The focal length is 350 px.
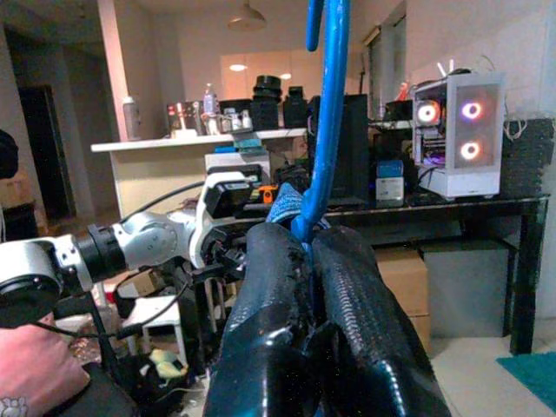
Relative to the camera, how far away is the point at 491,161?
4.009 ft

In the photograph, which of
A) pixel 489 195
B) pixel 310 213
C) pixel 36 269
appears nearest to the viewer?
pixel 310 213

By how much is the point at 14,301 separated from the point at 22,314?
2.3cm

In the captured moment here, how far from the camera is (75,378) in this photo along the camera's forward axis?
96.0cm

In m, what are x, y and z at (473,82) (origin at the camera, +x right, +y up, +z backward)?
(0.658, 0.408, -1.154)

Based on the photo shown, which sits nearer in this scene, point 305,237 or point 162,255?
point 305,237

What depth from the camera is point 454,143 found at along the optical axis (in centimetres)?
120.6

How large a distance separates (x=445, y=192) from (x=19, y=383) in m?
1.414

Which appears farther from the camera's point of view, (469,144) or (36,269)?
(469,144)

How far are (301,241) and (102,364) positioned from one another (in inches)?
50.88

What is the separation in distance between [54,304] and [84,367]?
0.894 meters

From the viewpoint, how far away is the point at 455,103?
1171 millimetres

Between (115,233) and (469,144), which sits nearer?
(115,233)

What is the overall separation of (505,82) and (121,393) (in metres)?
1.541

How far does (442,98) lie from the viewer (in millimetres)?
1379

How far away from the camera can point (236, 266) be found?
1.328 ft

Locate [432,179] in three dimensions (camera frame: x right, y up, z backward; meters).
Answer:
(0.615, 0.098, -1.376)

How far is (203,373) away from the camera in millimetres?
1660

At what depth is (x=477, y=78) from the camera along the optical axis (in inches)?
45.36

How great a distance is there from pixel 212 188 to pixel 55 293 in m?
0.196

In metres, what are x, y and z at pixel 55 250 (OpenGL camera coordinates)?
(-0.242, -0.051, -0.376)

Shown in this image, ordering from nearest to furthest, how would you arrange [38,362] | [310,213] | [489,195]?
1. [310,213]
2. [38,362]
3. [489,195]

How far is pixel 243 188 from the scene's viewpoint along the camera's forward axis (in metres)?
0.417
